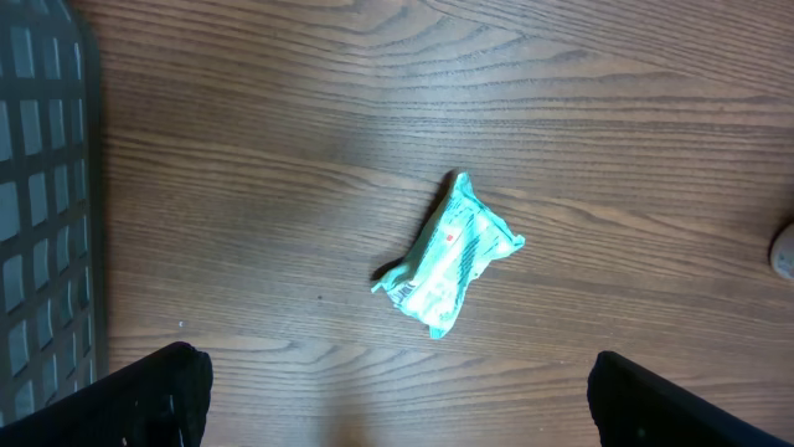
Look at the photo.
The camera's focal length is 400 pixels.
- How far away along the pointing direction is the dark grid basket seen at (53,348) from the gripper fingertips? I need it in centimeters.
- 10.8 cm.
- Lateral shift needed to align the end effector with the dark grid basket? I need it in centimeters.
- Left 20.2 cm.
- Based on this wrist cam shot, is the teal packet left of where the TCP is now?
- No.
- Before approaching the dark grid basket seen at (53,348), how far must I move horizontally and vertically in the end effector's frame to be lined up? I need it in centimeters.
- Left 20.2 cm / down 9.7 cm.
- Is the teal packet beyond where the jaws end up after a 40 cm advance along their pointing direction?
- No.
